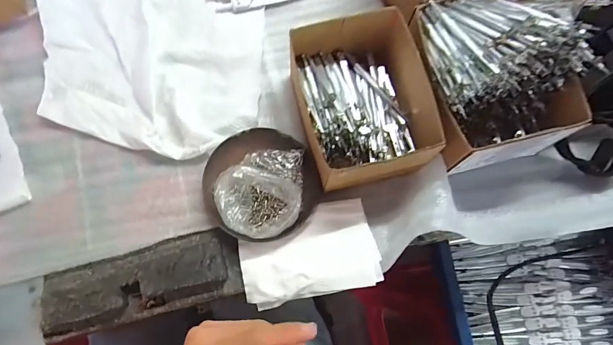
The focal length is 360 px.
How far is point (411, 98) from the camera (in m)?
0.333
